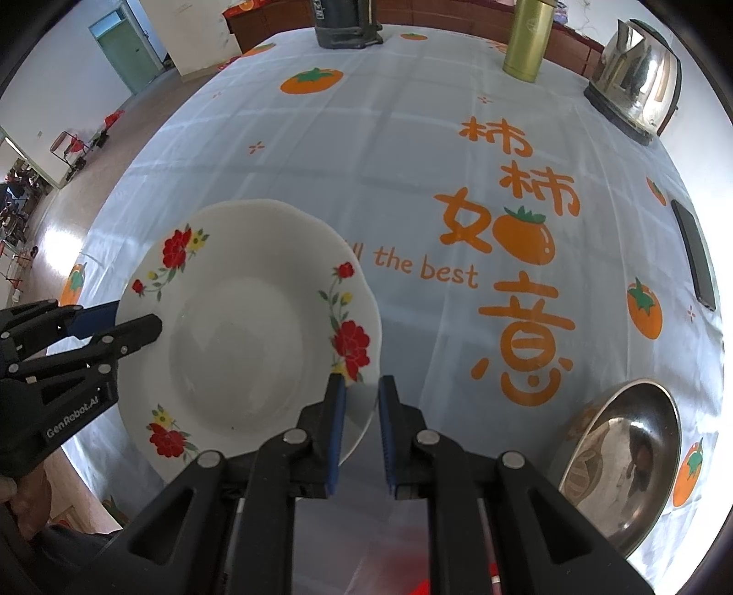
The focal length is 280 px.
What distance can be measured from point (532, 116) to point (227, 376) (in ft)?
1.355

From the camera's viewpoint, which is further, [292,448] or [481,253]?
[481,253]

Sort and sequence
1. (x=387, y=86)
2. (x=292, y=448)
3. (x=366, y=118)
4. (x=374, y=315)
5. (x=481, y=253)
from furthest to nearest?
(x=387, y=86)
(x=366, y=118)
(x=481, y=253)
(x=374, y=315)
(x=292, y=448)

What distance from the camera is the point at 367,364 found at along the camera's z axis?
12.4 cm

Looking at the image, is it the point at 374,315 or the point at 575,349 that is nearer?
the point at 374,315

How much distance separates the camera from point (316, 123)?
24.9cm

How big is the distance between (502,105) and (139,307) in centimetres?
41.9

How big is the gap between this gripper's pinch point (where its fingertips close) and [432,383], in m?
0.056

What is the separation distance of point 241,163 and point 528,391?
12.75 inches

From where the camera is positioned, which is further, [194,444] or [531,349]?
[531,349]

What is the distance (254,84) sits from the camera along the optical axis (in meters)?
0.310

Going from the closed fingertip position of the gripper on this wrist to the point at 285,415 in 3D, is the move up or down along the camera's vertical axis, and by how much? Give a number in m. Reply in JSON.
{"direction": "down", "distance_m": 0.021}

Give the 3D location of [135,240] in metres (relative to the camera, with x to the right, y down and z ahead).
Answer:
(-0.252, -0.083, 0.236)

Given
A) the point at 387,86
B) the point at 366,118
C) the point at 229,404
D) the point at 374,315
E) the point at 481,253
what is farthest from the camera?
the point at 387,86

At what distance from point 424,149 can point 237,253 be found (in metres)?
0.187

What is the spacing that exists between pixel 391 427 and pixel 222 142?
13.70 inches

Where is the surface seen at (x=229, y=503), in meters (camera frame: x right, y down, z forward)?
(-0.037, 0.055, 0.060)

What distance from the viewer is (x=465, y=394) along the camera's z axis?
0.158m

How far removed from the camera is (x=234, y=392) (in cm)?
15.4

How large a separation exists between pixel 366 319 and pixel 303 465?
0.074 meters

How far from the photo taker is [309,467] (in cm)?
7.0

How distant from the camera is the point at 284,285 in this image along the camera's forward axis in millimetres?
156

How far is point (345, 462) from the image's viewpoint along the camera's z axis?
0.155 metres

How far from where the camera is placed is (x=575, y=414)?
142 millimetres

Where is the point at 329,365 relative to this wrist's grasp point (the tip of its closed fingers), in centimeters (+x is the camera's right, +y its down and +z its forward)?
(-1.6, -1.0, 0.9)

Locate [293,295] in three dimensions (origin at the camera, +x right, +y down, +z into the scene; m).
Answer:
(-0.037, -0.010, 0.155)

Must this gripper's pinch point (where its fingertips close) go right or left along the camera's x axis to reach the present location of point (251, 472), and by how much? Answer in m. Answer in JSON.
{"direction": "left", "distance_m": 0.029}
